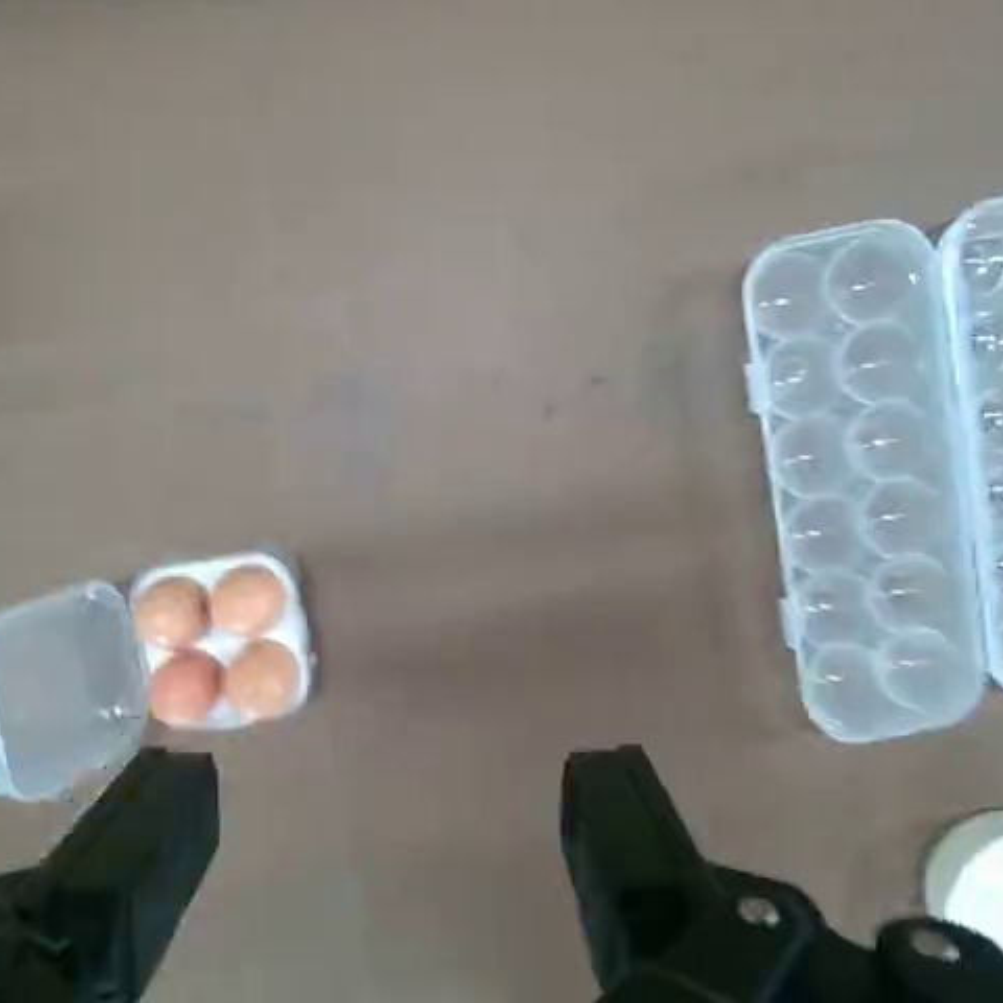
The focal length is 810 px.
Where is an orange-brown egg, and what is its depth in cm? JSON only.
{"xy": [262, 688], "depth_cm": 46.9}
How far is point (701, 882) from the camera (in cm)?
9.5
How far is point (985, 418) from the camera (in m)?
0.484
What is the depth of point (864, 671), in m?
0.497
